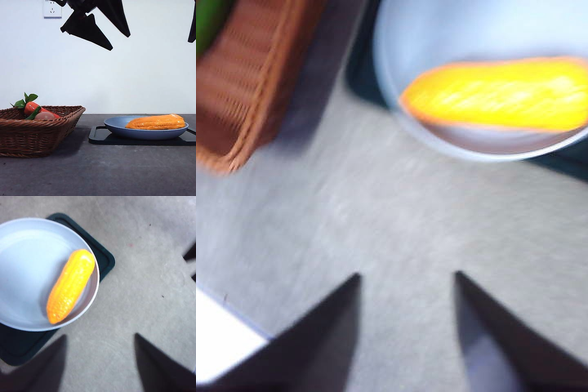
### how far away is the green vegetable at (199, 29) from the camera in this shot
37.9 centimetres

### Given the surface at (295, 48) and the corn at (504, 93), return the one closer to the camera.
The corn at (504, 93)

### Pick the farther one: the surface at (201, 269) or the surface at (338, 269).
The surface at (201, 269)

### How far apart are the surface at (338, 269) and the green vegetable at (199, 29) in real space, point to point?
27.9 centimetres

